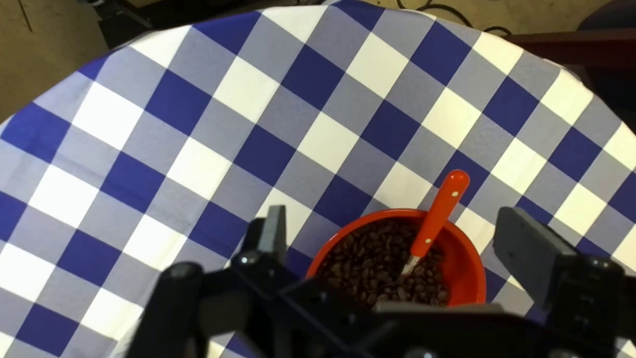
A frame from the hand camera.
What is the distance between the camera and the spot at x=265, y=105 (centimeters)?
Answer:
34 cm.
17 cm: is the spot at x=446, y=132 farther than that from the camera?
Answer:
yes
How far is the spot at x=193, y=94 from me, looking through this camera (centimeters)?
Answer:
Around 33 cm.
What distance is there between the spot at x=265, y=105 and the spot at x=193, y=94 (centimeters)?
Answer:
Roughly 6 cm.
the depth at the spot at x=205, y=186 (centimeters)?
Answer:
About 35 cm.
